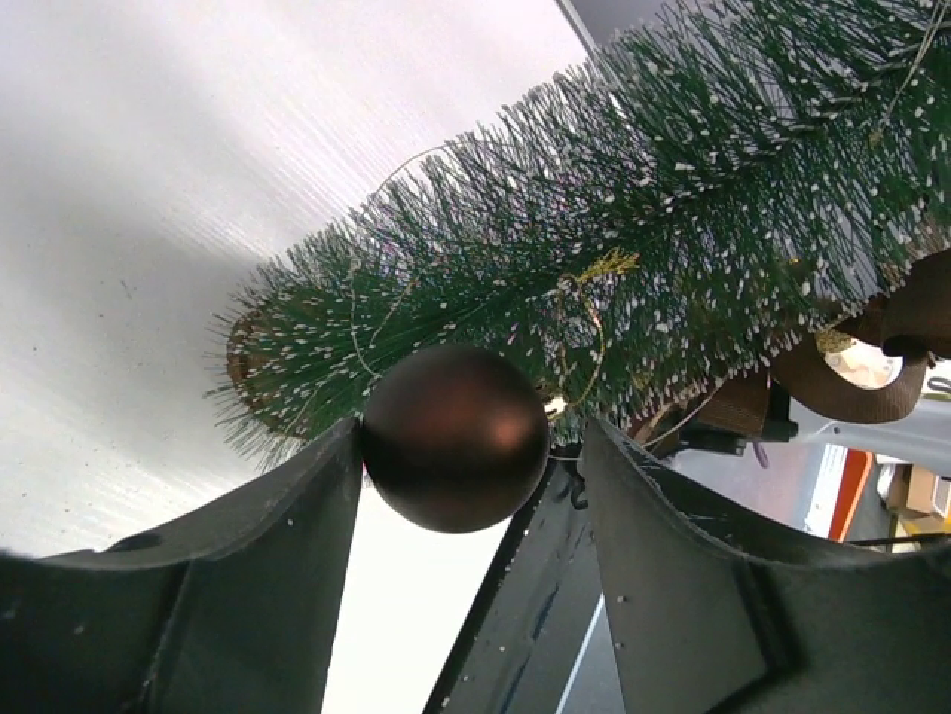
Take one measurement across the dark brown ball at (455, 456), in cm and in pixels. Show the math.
Physical size ≈ 4.7 cm
Edges: (455, 345), (455, 533)
Size in pixels = 533 - 345 = 188 px
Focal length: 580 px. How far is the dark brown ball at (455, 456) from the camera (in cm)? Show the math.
Depth = focal length × physical size / size in pixels = 580 × 4.7 / 188 = 14.5 cm
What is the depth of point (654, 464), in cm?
11.1
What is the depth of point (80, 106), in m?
0.28
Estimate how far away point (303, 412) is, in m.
0.24
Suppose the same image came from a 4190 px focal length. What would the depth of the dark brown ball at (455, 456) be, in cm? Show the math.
Depth = focal length × physical size / size in pixels = 4190 × 4.7 / 188 = 104.8 cm
